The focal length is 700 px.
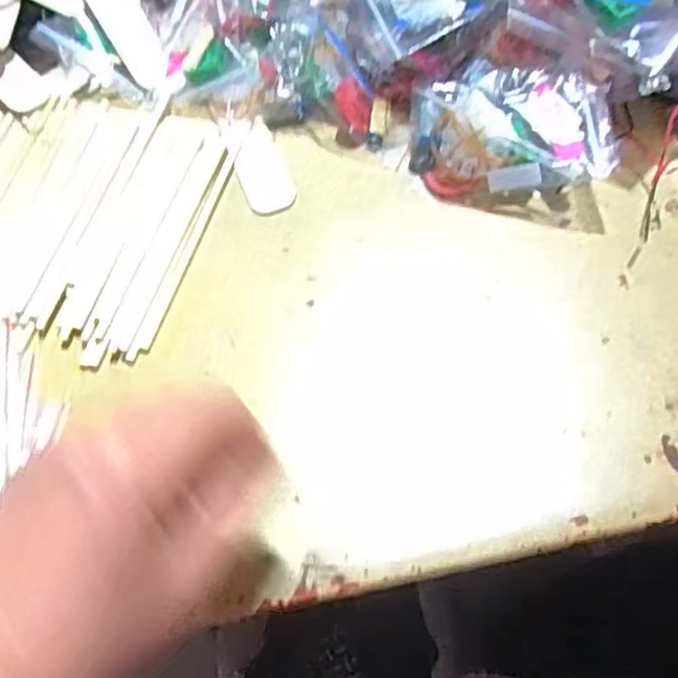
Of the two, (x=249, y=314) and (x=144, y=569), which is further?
(x=249, y=314)

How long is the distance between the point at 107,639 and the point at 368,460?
16.1cm

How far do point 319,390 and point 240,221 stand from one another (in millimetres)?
118

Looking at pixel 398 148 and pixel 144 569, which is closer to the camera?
pixel 144 569

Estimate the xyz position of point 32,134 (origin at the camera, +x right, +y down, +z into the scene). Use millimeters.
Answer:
(-191, -128, 439)

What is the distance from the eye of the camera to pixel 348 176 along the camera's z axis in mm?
422

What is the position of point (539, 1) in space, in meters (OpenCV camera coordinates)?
(0.107, -0.179, 0.374)

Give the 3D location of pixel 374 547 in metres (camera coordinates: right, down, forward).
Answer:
(0.016, 0.094, 0.316)

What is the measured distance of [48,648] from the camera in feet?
0.649

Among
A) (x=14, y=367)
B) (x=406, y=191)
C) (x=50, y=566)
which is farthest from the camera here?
(x=406, y=191)

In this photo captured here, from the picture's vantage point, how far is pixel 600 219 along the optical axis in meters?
0.392

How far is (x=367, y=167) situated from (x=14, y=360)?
0.227 m

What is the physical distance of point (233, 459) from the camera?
25.6 cm

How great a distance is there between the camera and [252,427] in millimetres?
264

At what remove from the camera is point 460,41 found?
0.419 metres

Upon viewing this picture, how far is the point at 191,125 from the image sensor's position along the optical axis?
44.5cm

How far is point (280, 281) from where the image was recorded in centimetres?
38.9

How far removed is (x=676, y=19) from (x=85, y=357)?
35.6 centimetres

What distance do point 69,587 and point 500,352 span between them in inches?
9.18

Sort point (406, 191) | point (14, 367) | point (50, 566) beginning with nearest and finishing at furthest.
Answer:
point (50, 566) < point (14, 367) < point (406, 191)

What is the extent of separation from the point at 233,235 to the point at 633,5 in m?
0.243

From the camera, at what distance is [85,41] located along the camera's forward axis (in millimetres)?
473

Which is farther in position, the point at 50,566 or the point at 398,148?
the point at 398,148
